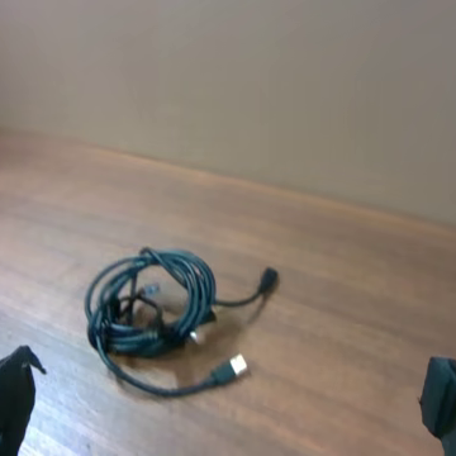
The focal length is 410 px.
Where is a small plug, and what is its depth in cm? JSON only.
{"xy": [232, 367], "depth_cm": 37.2}
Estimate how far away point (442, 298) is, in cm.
45.5
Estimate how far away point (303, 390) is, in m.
0.362
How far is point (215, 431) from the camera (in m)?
0.332
